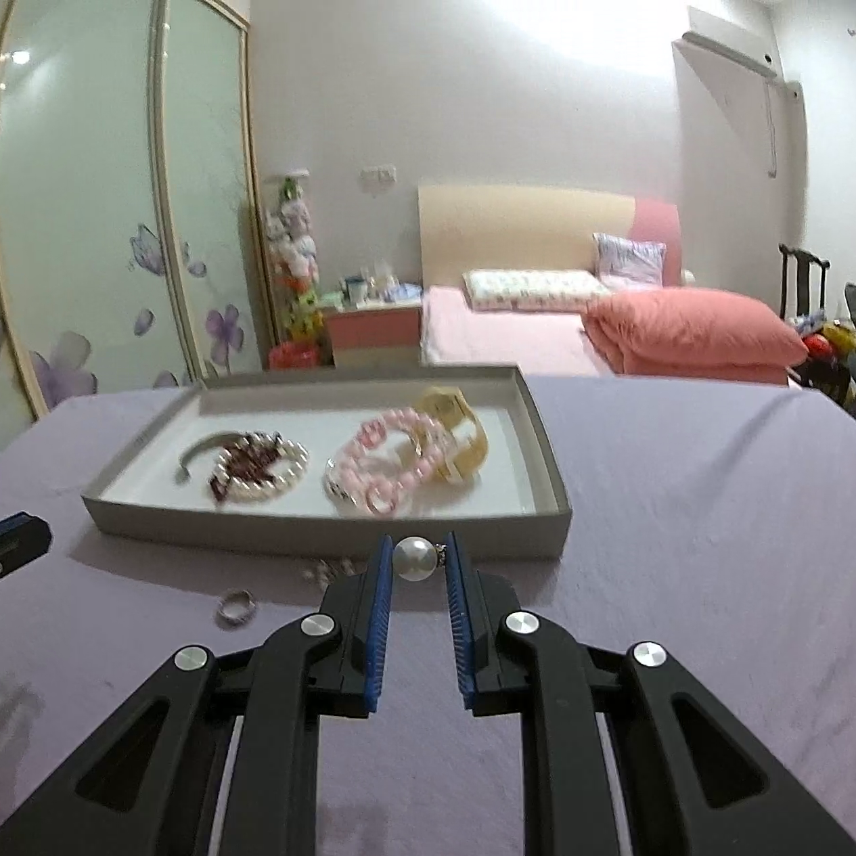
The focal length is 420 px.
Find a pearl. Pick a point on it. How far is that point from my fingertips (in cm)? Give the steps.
Where the fingertips would meet: pixel (423, 554), depth ≈ 12.9 cm
Pearl: pixel (414, 557), depth ≈ 12.1 cm
Forward = object depth - fingertip depth = 12.1 - 12.9 = -0.8 cm
Right of the fingertips ≈ -0.3 cm
Down from the fingertips ≈ -0.1 cm
Straight-line distance = √(forward² + right² + down²) = √((-0.8)² + (-0.3)² + (-0.1)²) = 0.9 cm
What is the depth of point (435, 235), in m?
1.96
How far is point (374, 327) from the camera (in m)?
1.94
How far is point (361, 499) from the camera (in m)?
0.25
